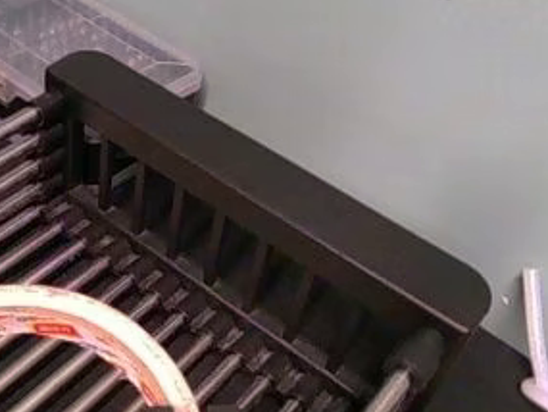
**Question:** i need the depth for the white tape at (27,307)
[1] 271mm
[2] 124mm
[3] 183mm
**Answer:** 3

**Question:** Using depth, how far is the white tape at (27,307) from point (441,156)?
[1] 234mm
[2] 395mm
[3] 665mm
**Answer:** 1

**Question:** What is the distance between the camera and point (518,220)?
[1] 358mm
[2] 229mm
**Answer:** 1

